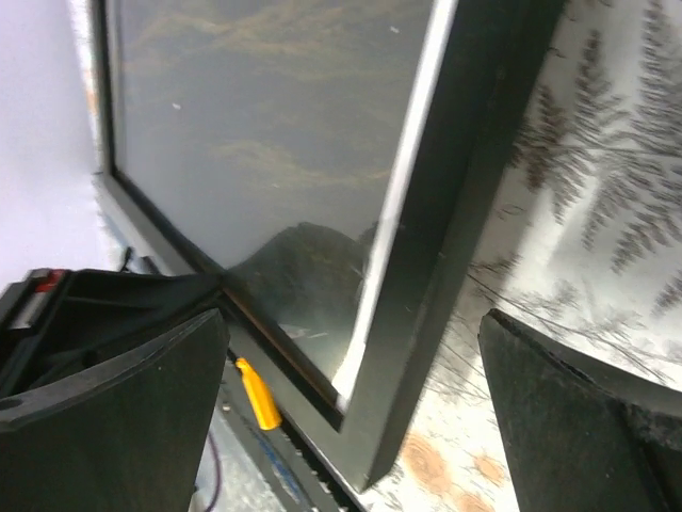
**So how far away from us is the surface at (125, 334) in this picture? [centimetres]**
Around 23.5 cm.

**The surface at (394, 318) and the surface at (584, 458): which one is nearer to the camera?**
The surface at (584, 458).

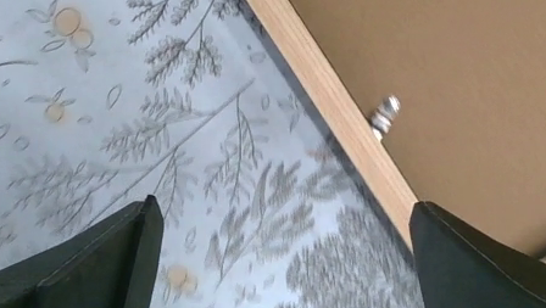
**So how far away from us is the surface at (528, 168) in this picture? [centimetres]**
Around 23.7 cm.

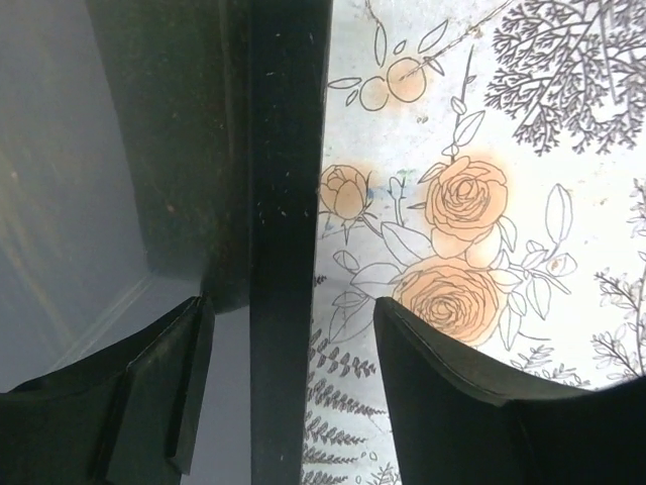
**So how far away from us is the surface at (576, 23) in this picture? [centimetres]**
Around 12.3 cm.

